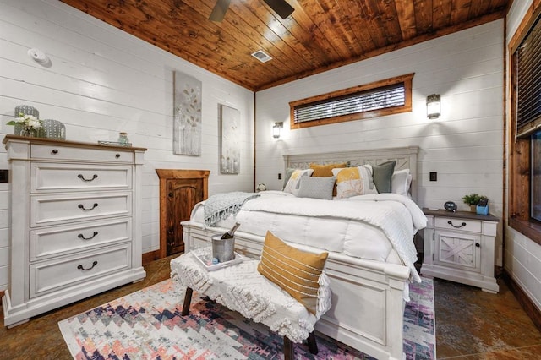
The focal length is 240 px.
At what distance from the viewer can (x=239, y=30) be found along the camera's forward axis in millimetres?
2857

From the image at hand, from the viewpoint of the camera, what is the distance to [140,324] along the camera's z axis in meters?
1.73

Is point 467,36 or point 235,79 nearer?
point 467,36

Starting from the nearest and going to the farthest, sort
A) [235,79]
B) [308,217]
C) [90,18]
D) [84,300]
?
[308,217]
[84,300]
[90,18]
[235,79]

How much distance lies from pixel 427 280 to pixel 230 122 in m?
3.53

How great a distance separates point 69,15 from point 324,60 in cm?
312

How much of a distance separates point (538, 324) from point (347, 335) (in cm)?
145

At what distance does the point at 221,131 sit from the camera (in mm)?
4004

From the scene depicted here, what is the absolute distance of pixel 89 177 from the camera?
2.15 metres

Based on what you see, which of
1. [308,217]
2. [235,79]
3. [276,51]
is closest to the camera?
[308,217]

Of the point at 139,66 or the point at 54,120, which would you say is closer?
the point at 54,120

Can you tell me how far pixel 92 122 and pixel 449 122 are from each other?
407cm

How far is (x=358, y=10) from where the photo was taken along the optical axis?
2.53 metres

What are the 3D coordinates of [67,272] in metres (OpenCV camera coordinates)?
(-1.74, 0.79, 2.02)

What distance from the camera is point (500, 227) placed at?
2.55m

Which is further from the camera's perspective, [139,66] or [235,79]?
[235,79]

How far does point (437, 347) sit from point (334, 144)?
9.05 feet

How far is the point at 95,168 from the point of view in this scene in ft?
7.18

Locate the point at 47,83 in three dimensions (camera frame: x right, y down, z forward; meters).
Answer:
(-2.13, -0.93, 2.26)

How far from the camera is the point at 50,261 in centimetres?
193

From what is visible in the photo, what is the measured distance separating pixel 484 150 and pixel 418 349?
91.7 inches

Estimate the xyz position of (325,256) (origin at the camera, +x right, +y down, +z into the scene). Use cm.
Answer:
(31, 43, 133)

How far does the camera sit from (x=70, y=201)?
2.05 meters
